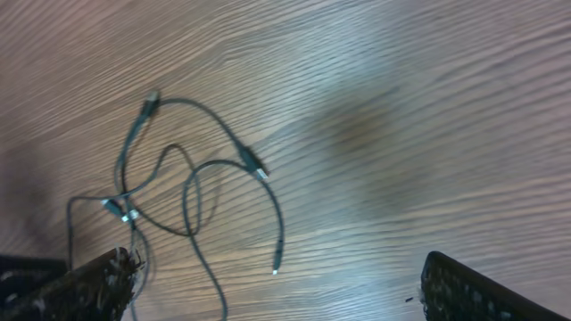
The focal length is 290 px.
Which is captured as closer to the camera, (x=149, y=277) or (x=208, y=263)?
(x=208, y=263)

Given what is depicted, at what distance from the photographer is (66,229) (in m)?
0.395

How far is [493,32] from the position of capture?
0.248 m

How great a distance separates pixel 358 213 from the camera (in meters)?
0.305

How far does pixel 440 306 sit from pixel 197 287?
1.134ft

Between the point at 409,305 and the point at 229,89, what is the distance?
30.5cm

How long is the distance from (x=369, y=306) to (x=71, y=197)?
400mm

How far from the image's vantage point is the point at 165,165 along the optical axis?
34.2cm

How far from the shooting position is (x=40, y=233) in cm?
40.7

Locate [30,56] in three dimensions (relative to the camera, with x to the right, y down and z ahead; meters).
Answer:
(-0.308, -0.125, 0.350)

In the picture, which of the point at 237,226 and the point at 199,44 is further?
the point at 237,226

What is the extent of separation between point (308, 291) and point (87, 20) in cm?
40.0

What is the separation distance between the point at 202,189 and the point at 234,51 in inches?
6.24

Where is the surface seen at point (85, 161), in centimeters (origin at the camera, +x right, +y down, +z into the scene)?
(-25.2, 0.3, 36.5)

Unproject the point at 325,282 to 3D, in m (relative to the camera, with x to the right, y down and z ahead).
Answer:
(0.048, 0.141, 0.330)

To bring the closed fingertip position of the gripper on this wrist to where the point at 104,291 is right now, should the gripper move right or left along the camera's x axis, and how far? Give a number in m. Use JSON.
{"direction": "left", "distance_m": 0.046}

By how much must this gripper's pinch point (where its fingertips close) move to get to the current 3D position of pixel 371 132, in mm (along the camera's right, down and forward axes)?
(88, -61, 191)

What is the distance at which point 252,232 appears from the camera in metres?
0.336

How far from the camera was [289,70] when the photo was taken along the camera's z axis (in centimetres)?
29.0

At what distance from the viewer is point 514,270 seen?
0.285 m

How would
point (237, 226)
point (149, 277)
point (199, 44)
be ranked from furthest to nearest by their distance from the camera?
point (149, 277)
point (237, 226)
point (199, 44)

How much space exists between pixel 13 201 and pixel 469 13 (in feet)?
1.945

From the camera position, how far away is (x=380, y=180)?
11.55 inches

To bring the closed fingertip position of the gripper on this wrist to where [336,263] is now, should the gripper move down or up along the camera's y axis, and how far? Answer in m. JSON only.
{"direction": "down", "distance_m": 0.082}

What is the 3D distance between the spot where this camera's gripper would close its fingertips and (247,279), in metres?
0.282

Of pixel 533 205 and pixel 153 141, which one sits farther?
pixel 153 141

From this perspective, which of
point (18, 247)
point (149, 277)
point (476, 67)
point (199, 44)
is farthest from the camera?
point (18, 247)
